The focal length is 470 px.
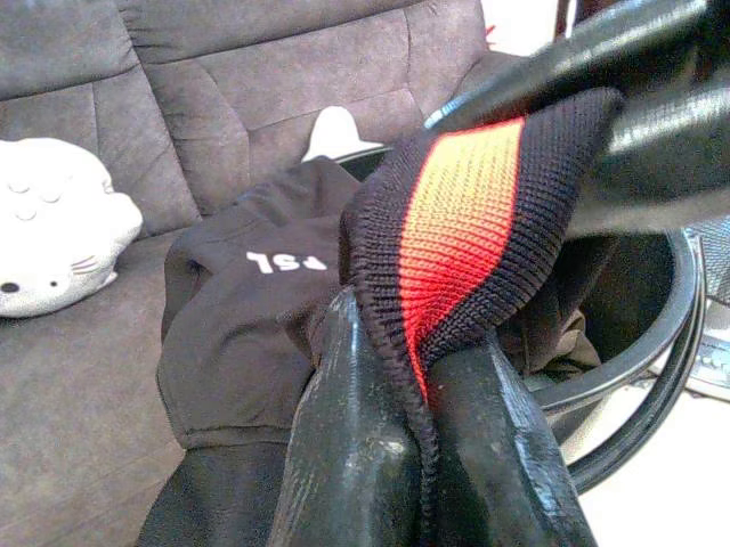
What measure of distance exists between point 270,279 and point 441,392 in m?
0.258

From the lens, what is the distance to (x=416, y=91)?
1167 mm

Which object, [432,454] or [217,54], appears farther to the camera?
[217,54]

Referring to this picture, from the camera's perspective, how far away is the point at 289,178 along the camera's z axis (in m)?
0.436

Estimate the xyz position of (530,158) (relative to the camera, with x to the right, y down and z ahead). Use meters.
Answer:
(0.023, -0.016, 0.067)

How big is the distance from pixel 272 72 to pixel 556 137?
1.075 m

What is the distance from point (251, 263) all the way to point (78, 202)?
554mm

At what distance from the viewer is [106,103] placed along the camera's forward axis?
921 mm

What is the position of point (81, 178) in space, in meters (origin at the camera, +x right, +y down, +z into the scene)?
(-0.456, -0.149, 0.732)

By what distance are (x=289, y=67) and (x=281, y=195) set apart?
2.440ft

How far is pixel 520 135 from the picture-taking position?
0.228ft

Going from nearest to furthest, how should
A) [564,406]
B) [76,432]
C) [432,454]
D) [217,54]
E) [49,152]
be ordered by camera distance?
[432,454] < [564,406] < [76,432] < [49,152] < [217,54]

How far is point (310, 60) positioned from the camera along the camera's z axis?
3.461ft

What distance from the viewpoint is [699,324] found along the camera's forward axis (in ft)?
0.913

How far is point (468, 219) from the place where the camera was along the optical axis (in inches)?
2.53

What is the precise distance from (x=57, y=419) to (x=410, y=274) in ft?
2.367

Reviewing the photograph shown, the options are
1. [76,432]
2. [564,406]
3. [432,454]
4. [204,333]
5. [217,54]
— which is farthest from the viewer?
[217,54]

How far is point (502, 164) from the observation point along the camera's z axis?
6.8 cm

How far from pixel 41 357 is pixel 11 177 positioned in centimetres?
27.4

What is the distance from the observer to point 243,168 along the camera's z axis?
39.77 inches

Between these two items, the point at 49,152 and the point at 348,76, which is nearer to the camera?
the point at 49,152

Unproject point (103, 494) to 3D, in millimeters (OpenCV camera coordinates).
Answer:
(-355, 297, 616)

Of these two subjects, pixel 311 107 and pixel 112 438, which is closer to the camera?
pixel 112 438
